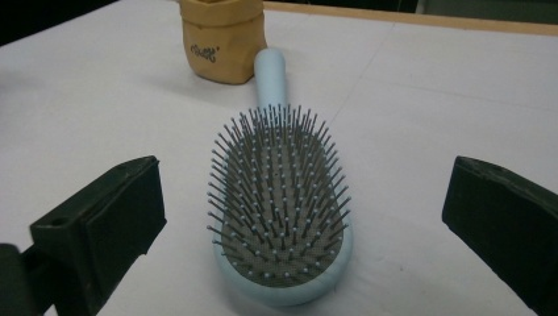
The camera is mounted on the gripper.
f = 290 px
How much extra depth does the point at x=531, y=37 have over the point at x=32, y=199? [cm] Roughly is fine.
approx. 11cm
